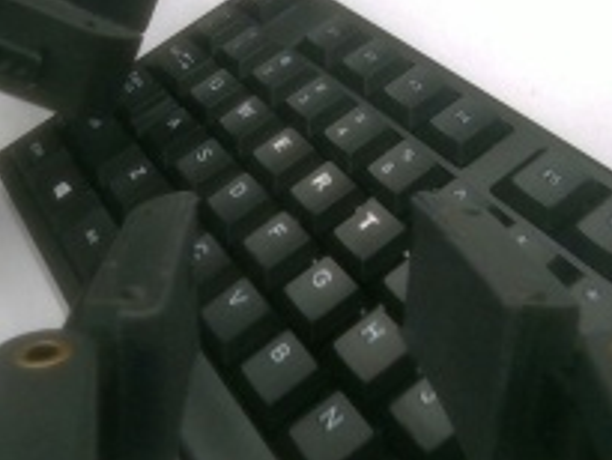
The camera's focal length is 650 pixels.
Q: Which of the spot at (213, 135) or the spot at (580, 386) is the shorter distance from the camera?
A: the spot at (580, 386)
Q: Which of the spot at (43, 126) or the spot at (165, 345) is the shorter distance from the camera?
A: the spot at (165, 345)
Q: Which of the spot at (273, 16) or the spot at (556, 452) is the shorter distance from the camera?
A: the spot at (556, 452)
